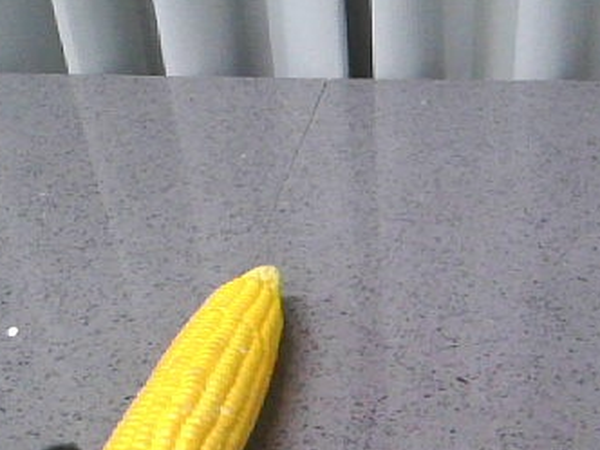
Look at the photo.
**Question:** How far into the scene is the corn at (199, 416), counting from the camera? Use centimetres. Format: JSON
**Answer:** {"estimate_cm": 33.8}

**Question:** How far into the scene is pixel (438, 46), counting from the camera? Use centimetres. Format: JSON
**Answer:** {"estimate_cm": 72.9}

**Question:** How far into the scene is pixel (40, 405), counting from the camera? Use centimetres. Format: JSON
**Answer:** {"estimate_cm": 42.0}

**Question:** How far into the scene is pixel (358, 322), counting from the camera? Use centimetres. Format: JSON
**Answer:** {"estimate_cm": 45.6}

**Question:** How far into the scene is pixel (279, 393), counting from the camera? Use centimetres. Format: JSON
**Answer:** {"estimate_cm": 41.6}

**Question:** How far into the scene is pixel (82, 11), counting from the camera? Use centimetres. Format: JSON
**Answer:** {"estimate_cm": 75.5}

